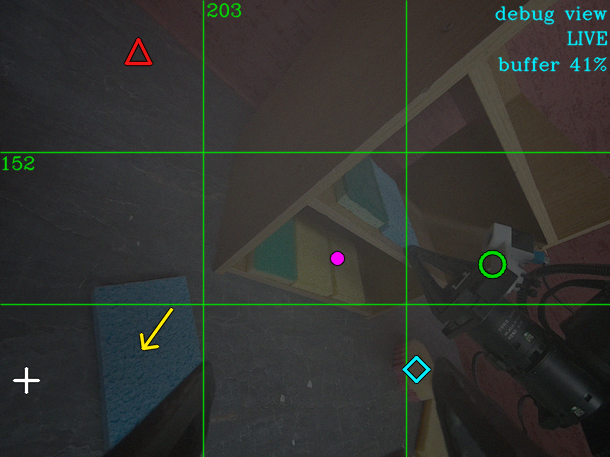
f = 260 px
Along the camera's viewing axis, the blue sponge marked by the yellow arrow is 24.0 cm out.
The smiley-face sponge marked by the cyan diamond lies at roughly 47.9 cm from the camera.
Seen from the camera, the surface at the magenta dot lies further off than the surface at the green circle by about 16.0 cm.
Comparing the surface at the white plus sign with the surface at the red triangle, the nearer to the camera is the surface at the white plus sign.
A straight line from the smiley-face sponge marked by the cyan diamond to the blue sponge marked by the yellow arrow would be 45.4 cm long.
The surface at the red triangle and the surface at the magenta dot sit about 44.4 cm from each other.
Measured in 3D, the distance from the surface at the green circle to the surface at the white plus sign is 45.0 cm.
